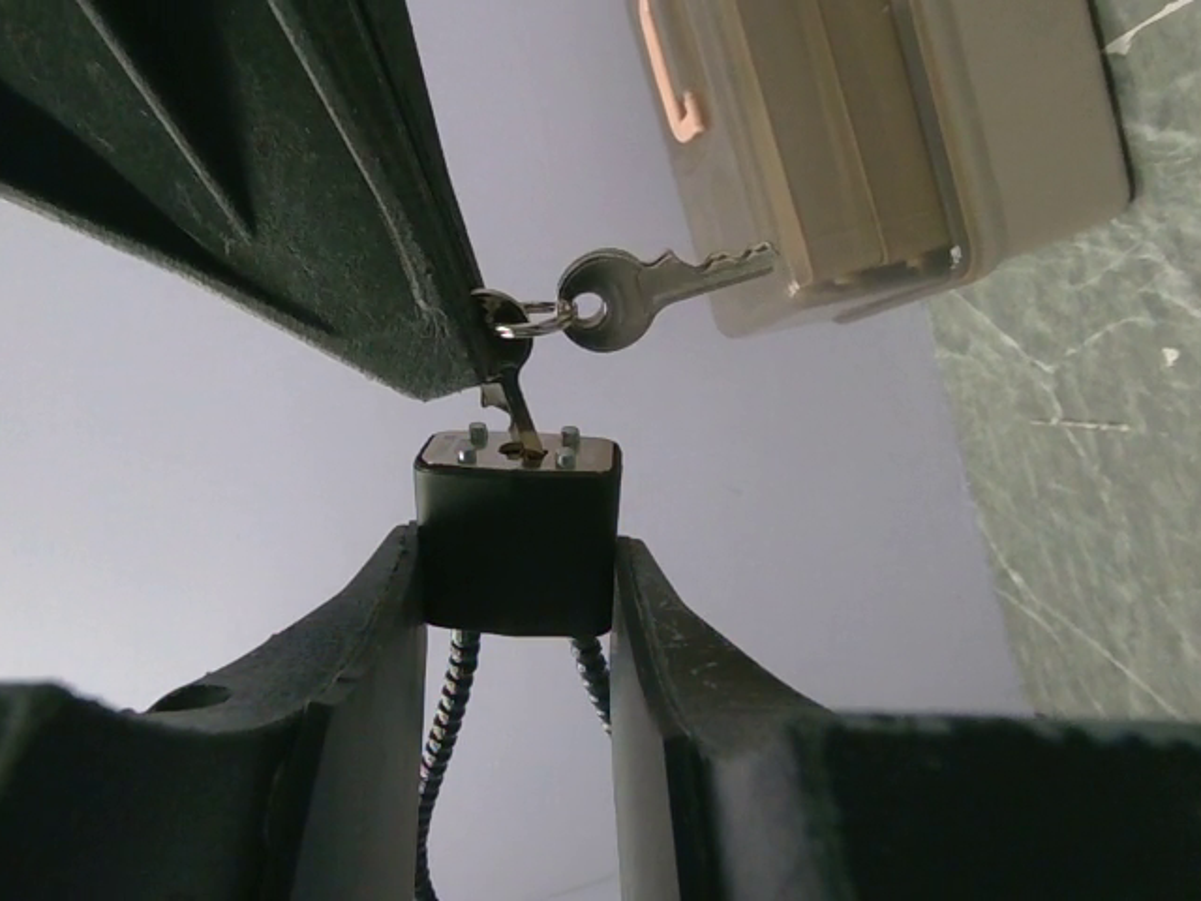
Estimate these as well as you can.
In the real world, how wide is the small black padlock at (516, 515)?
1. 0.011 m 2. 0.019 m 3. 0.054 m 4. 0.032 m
4
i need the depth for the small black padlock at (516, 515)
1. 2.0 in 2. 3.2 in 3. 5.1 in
3
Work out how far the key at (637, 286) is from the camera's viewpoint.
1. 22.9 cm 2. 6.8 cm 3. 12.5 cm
3
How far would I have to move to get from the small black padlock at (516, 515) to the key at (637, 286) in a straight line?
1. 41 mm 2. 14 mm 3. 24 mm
1
